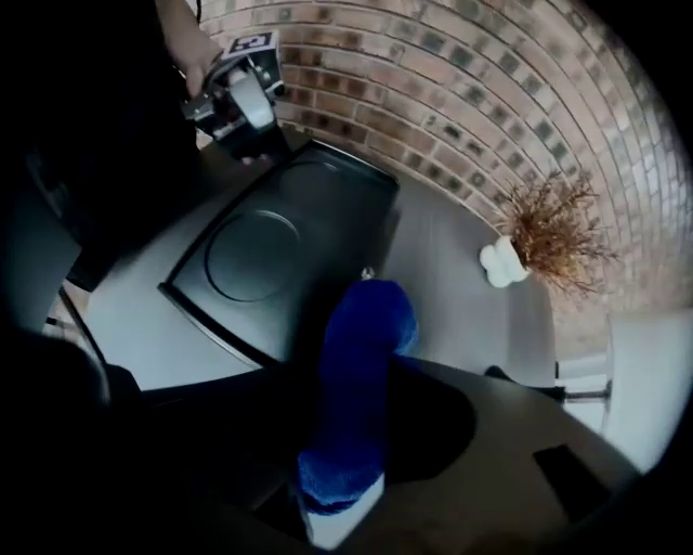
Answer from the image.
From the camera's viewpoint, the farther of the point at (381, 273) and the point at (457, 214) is the point at (457, 214).
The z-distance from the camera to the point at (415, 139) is 35.3 cm.
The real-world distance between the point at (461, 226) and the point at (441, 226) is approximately 7.8 cm.
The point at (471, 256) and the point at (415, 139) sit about 34.6 cm from each other.
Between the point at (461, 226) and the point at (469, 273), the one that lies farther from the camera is the point at (461, 226).
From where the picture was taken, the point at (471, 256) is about 30.1 cm away.
